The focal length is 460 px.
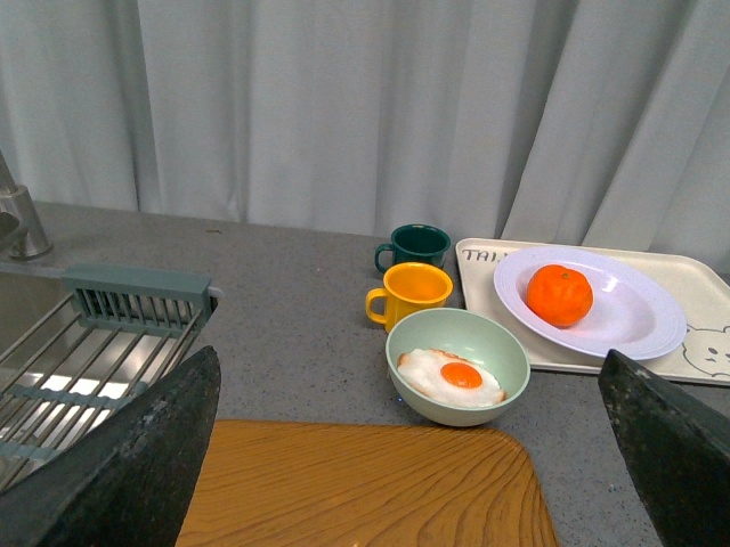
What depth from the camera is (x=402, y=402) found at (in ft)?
1.451

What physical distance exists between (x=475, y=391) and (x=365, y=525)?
163 millimetres

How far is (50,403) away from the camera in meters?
0.504

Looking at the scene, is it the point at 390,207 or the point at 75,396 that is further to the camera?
the point at 390,207

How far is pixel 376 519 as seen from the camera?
33.4cm

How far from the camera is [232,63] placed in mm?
615

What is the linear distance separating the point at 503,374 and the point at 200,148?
52.9 centimetres

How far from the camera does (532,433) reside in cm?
42.3

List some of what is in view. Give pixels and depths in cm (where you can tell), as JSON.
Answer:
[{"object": "orange", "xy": [560, 295], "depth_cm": 52.3}, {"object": "wooden board", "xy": [366, 489], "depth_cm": 35.3}, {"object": "plate", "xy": [627, 326], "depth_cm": 56.5}, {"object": "dark green mug", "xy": [418, 246]}, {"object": "pale green bowl", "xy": [459, 415], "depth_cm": 38.5}, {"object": "cream bear tray", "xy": [703, 342], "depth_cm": 54.7}]

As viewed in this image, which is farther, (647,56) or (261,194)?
(261,194)

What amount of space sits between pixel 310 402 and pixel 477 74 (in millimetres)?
445

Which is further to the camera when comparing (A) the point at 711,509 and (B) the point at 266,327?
(B) the point at 266,327

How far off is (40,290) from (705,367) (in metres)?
0.845

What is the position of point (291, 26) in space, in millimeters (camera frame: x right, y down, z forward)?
(-92, -319, 570)

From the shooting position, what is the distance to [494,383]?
44.7 cm

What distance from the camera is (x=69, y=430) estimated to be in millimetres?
462

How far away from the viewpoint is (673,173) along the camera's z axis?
0.608 metres

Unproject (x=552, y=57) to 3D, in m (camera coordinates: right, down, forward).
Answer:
(0.238, -0.281, 0.570)
